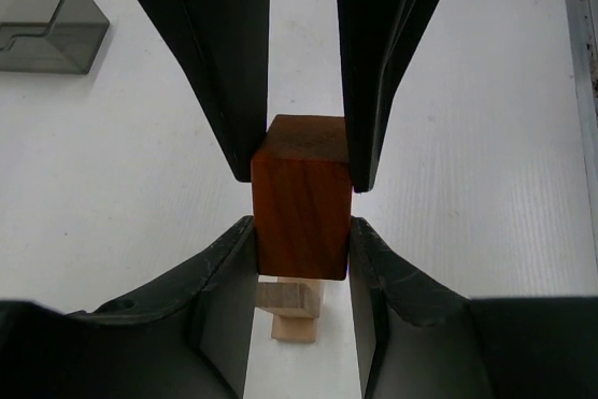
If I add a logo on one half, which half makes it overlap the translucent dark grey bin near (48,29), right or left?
left
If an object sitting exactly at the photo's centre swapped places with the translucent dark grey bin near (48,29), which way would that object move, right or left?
left
